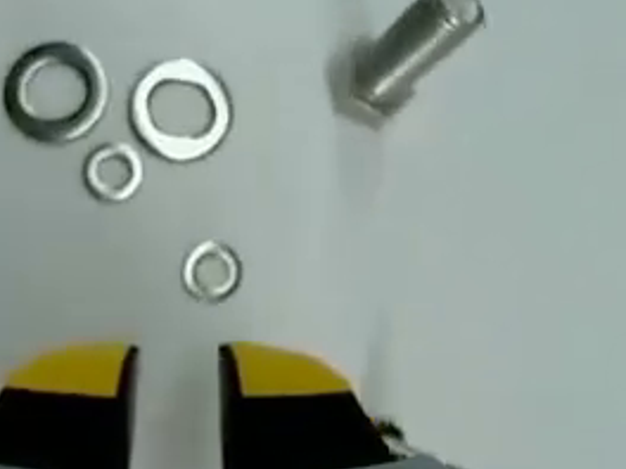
Operator: i need the depth for the spot at x=499, y=5
[mm] A rough figure will do. Format: JSON
Robot: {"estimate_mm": 223}
Operator: How far does the camera sit from the spot at x=288, y=60, in mm? A rough figure will do. Format: JSON
Robot: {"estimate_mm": 175}
Operator: Give the depth of the spot at x=13, y=126 relative to the camera. [mm] A rough figure will do. Format: JSON
Robot: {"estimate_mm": 137}
Operator: Which is at a greater distance from the camera, the spot at x=411, y=148 or the spot at x=252, y=384? Format: JSON
Robot: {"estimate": "spot at x=411, y=148"}
Operator: Distance, the spot at x=288, y=60 to the spot at x=499, y=5, in mm? A rough figure will do. Format: JSON
Robot: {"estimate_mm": 125}
Operator: Is it the spot at x=537, y=318 or the spot at x=363, y=403 that's closer to the camera? Format: JSON
Robot: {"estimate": "spot at x=363, y=403"}
